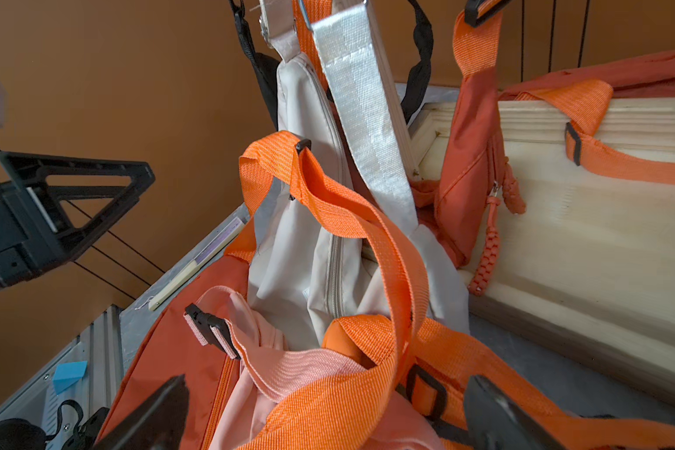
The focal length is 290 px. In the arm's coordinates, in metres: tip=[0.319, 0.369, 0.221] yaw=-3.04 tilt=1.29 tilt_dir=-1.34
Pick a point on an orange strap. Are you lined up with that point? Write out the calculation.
Orange strap: pixel (581, 101)
Where the gripper would land if it went straight down: (375, 432)
Error right in the image ≈ 0.225 m
Error up in the image ≈ 0.263 m
Image right, in the arm's axes = (cos(yaw), sin(yaw)) = (cos(-3.04), sin(-3.04)) = (-0.995, -0.101)
Image up, in the arm's axes = (-sin(yaw), cos(yaw)) = (0.101, -0.995)
Move = error right × image right + error up × image up = 0.225 × (-0.995, -0.101) + 0.263 × (0.101, -0.995) = (-0.197, -0.284) m
Goal = tip + move = (0.319, 0.369) + (-0.197, -0.284) = (0.122, 0.085) m
Distance to move = √((-0.197)² + (-0.284)²) = 0.346 m
Lined up (within 0.02 m)? 0.346 ≥ 0.02, so no
